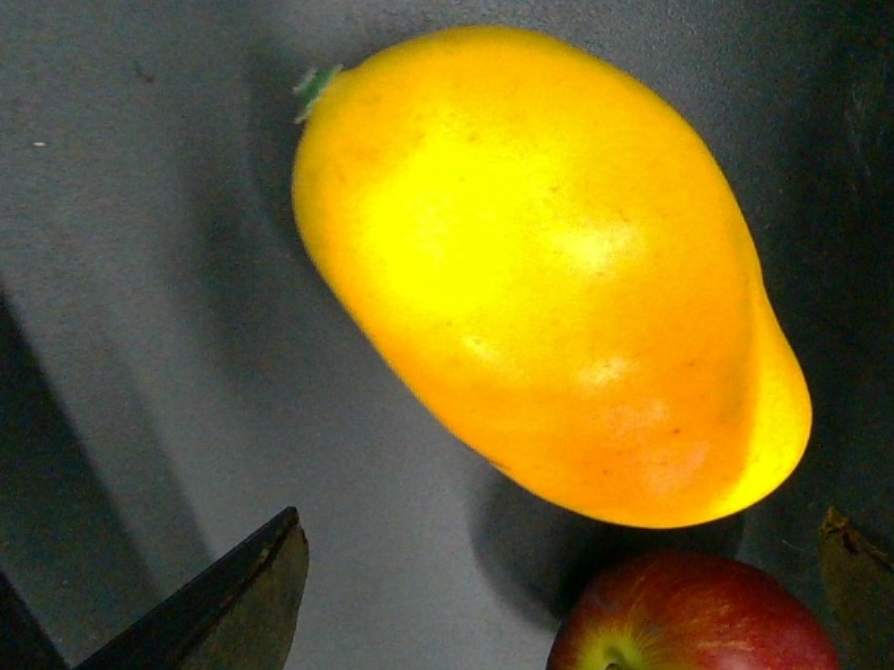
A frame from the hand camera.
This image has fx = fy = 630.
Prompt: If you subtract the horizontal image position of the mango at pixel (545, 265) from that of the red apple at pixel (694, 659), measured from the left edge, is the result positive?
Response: yes

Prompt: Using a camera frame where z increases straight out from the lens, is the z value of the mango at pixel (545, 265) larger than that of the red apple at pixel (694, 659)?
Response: no

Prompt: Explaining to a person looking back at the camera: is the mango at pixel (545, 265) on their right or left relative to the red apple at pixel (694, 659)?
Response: right

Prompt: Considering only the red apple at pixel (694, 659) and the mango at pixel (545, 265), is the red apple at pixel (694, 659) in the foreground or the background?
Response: the background

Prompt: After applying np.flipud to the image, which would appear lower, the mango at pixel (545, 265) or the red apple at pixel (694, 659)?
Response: the mango

